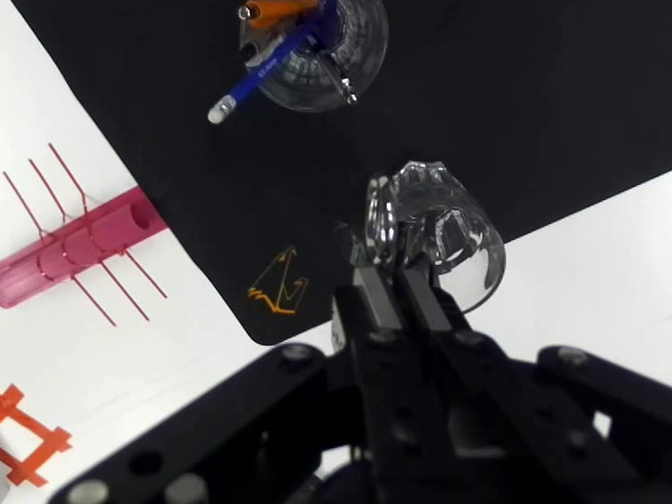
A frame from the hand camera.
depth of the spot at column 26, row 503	660 millimetres
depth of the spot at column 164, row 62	441 millimetres
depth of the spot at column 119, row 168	480 millimetres
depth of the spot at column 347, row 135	462 millimetres
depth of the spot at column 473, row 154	465 millimetres
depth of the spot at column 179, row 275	523 millimetres
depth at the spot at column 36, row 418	605 millimetres
